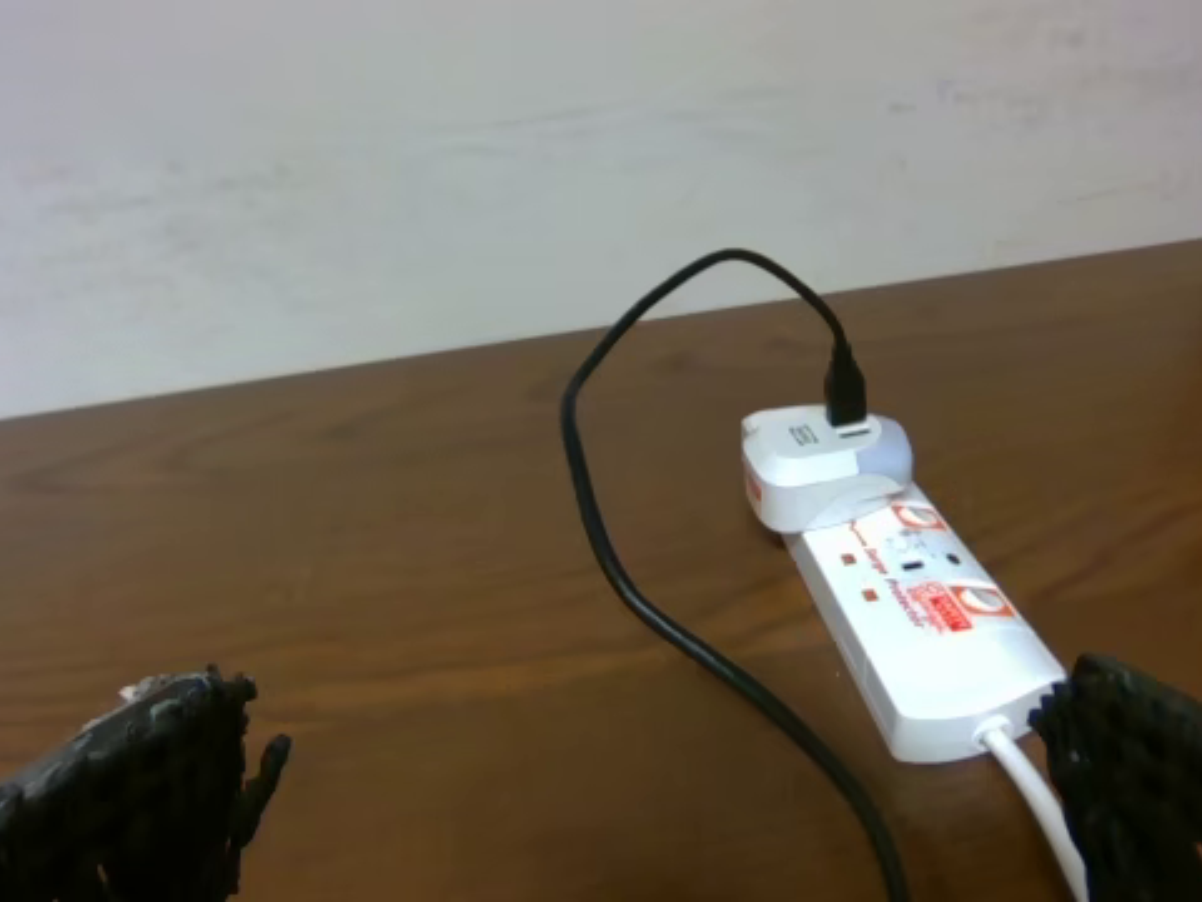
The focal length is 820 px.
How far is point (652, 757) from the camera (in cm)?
28.6
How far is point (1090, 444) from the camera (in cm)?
41.8
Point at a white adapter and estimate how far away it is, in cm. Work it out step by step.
Location: (827, 472)
Endpoints: (748, 474), (912, 459)
Size in pixels = √((912 − 748)² + (474 − 459)²) = 165 px
Real size ≈ 7.0 cm
Depth = focal length × real size ÷ size in pixels = 820 × 7.0 ÷ 165 = 34.8 cm
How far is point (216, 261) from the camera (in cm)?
55.7
